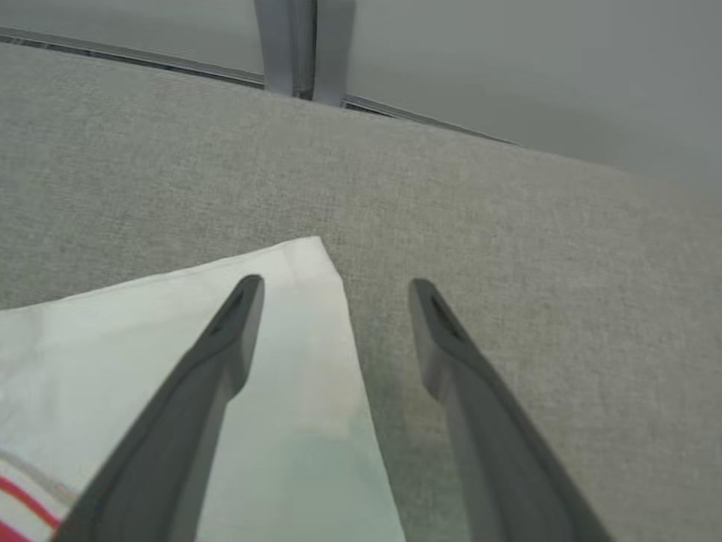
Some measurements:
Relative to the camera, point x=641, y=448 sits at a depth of 15.2 centimetres.
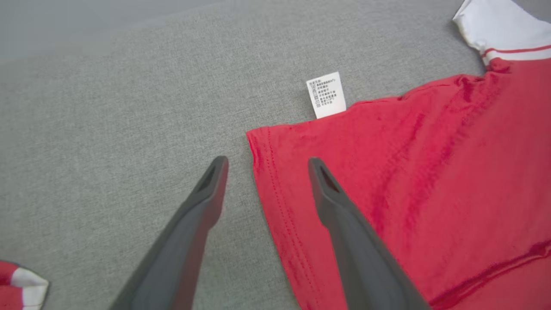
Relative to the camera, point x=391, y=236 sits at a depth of 14.7 centimetres.
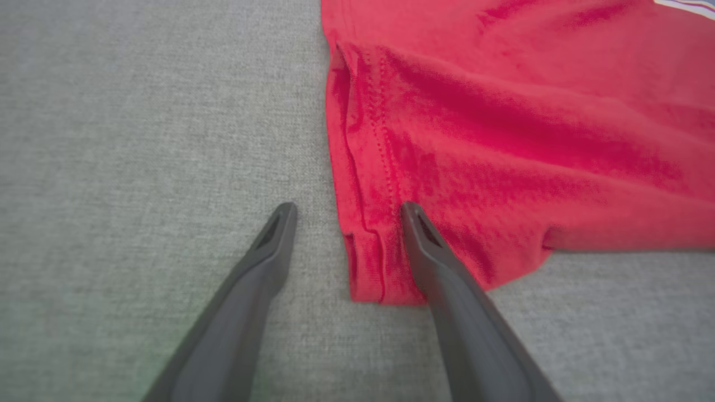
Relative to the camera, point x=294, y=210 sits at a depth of 9.4 centimetres.
